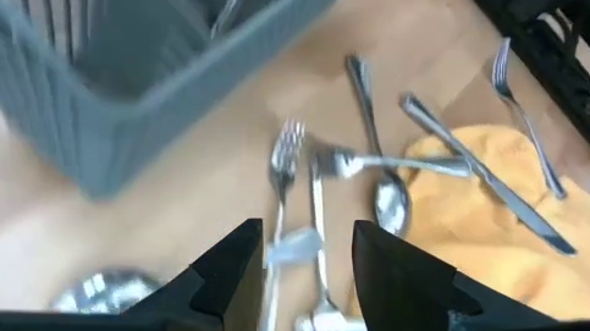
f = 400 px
additional distance the surface at (x=492, y=255) beyond the surface at (x=105, y=214) (cm): 9.4
the surface at (x=114, y=230) distance to camera (cm): 23.5
the surface at (x=358, y=40) z-depth (cm): 39.7
Euclidean distance the surface at (x=114, y=230) to the surface at (x=336, y=77) (cm): 23.2
